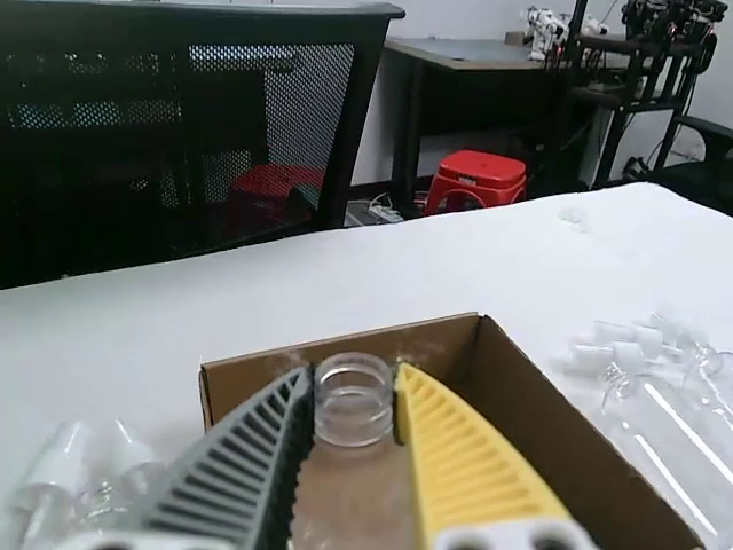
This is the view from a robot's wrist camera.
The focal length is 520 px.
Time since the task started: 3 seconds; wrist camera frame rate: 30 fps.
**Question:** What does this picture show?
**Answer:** A gripper with one grey finger and one yellow finger holds a clear, round plastic piece over an open cardboard box on a white table, with clear plastic items on either side and a chair behind.

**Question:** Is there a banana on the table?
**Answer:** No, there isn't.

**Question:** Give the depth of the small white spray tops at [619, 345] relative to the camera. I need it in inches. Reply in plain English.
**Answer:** From where the picture was taken, the small white spray tops at [619, 345] are about 14.8 inches away.

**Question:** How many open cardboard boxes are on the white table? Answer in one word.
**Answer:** One

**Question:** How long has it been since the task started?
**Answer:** It has been 3 seconds since the task started.

